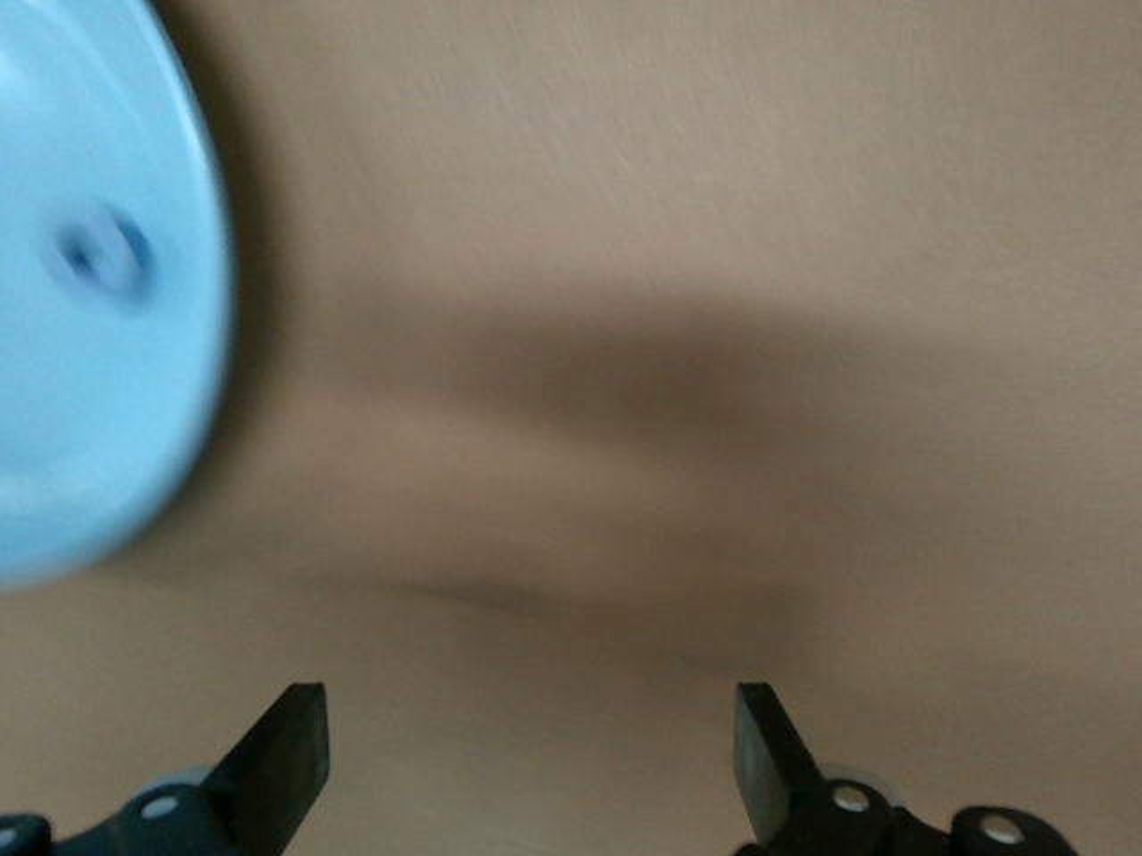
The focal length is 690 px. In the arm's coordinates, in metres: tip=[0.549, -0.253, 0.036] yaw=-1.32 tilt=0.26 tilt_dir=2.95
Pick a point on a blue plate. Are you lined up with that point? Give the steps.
Blue plate: pixel (113, 213)
Going straight down, the gripper lands at: (557, 601)
Offset right in the picture ≈ -0.113 m
Offset up in the picture ≈ 0.112 m
Picture right, in the arm's axes = (cos(yaw), sin(yaw)) = (cos(-1.32), sin(-1.32)) = (0.248, -0.969)
Picture up, in the arm's axes = (-sin(yaw), cos(yaw)) = (0.969, 0.248)
Move = offset right × picture right + offset up × picture up = -0.113 × (0.248, -0.969) + 0.112 × (0.969, 0.248) = (0.081, 0.137) m
Goal = tip + move = (0.549, -0.253) + (0.081, 0.137) = (0.630, -0.116) m
Distance to move = √(0.081² + 0.137²) = 0.159 m
Lined up (within 0.02 m)? 0.159 ≥ 0.02, so no
